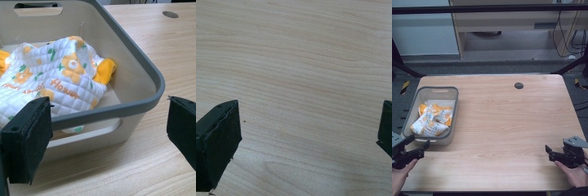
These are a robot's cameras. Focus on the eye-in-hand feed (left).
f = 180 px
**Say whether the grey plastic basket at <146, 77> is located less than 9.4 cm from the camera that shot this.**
no

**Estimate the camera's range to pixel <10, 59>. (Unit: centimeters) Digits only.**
26.6

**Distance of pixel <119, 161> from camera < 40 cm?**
yes

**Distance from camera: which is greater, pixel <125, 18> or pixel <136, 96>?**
pixel <125, 18>

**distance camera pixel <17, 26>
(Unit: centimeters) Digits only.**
31.3

